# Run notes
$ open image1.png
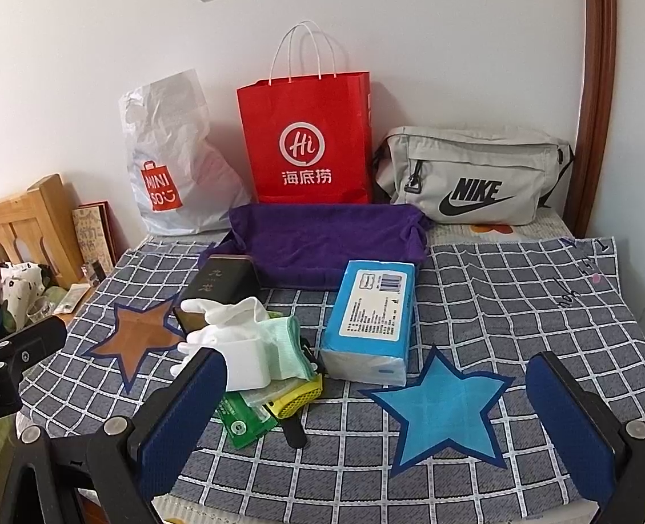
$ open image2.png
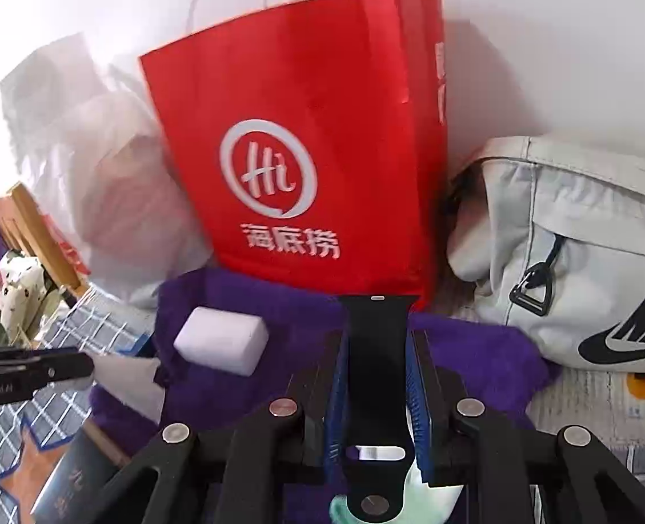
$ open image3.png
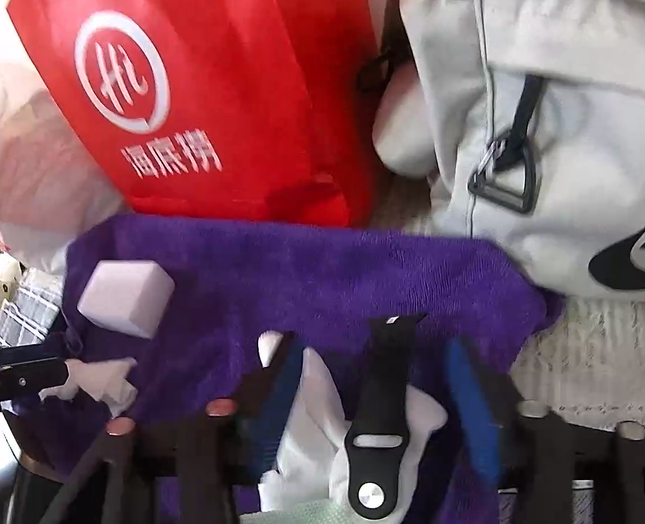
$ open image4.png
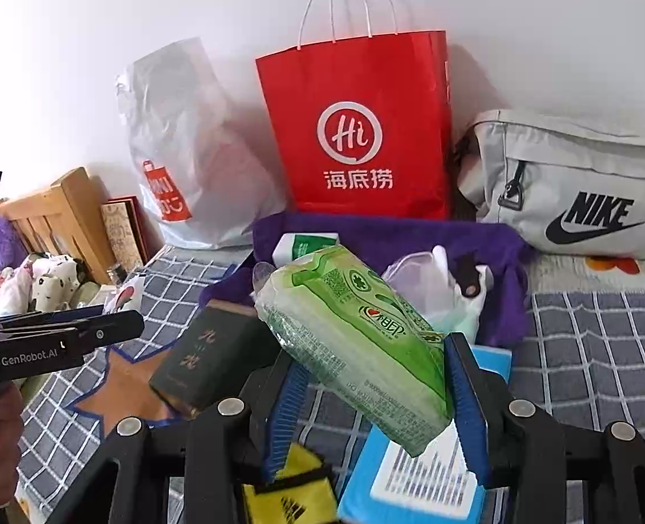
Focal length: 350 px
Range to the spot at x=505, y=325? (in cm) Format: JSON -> {"answer_cm": 29.5}
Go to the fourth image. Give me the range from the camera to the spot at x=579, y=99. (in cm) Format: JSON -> {"answer_cm": 37.3}
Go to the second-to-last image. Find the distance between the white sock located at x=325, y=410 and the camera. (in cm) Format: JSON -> {"answer_cm": 14.1}
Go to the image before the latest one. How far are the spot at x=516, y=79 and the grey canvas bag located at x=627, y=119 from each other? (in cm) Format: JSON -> {"answer_cm": 4.9}
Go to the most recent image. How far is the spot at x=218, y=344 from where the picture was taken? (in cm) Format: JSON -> {"answer_cm": 31.8}
